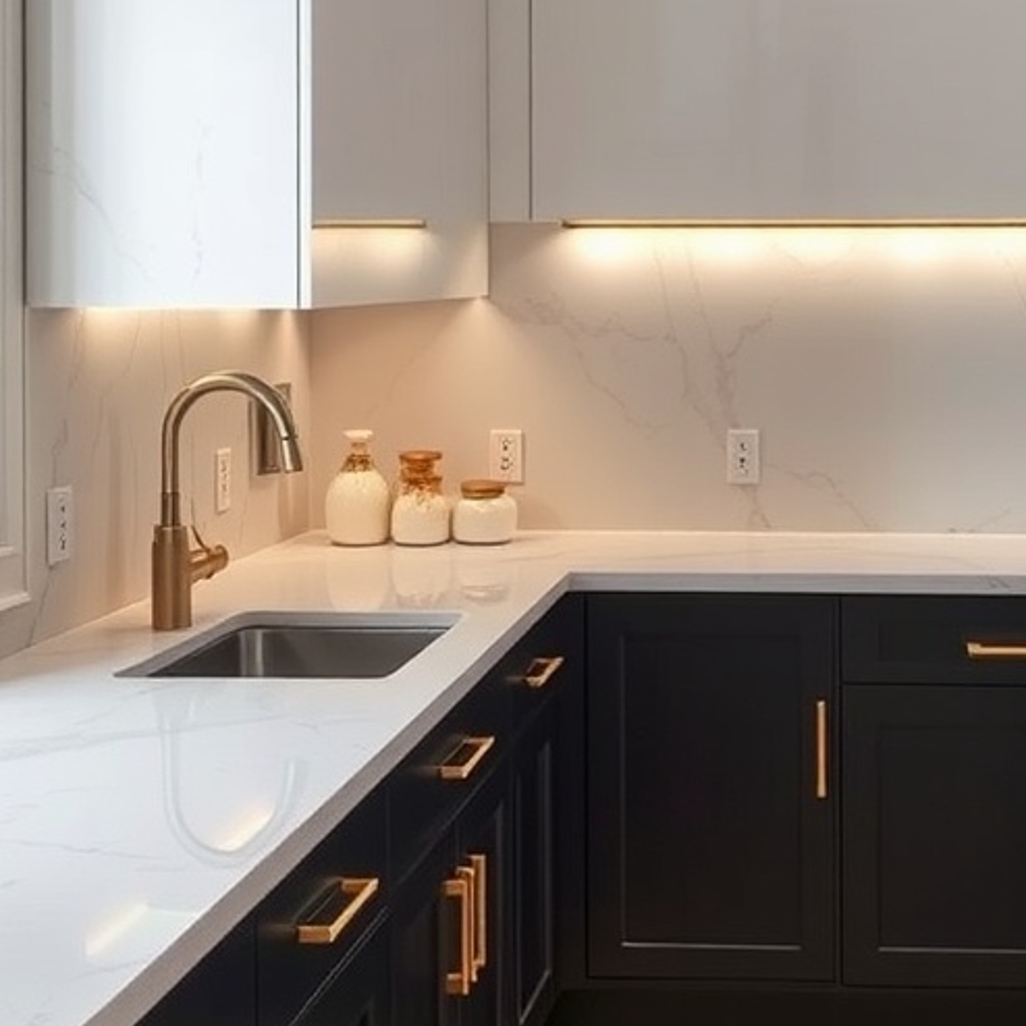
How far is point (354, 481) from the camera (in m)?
4.238
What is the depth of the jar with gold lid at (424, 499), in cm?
425.8
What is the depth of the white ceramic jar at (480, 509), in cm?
423.0
